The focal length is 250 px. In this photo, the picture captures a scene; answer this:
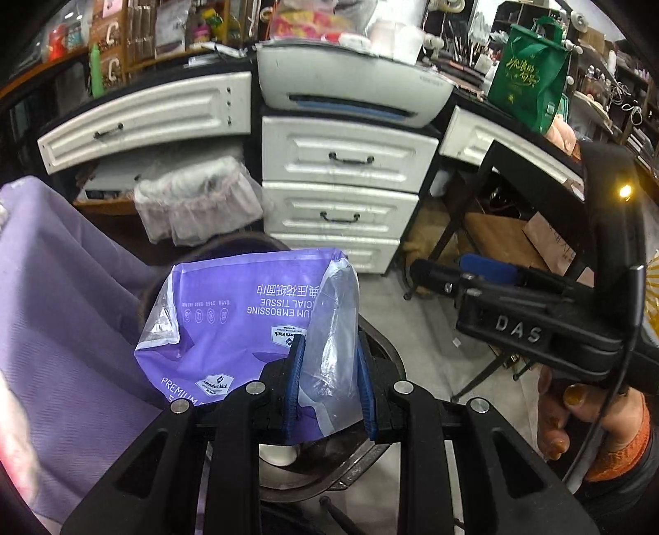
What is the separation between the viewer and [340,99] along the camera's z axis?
1.415ft

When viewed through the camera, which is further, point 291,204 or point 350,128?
point 291,204

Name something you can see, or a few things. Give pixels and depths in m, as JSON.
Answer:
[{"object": "crinkly purple plastic tissue-pack wrapper", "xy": [243, 325], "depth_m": 0.136}, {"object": "dark brown plastic trash bin", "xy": [381, 350], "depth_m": 0.249}]

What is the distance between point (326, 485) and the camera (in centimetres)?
15.9

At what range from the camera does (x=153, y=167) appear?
58.0cm

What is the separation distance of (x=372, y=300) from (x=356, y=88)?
2.336ft

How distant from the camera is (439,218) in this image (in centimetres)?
91.2

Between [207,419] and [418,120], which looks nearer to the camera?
[207,419]

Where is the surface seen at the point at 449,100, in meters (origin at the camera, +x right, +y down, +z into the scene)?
(0.286, -0.421, 0.448)

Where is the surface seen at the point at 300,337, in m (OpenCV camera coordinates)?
(-0.013, 0.027, 0.109)

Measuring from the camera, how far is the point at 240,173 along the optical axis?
0.55m

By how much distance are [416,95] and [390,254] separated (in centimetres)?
53.5

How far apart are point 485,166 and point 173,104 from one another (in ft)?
2.41

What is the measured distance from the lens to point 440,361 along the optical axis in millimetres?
809

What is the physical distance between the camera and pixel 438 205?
967 millimetres

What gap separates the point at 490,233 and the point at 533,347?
0.63 m

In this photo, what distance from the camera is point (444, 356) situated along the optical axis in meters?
0.82

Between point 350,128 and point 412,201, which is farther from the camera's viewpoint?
point 412,201
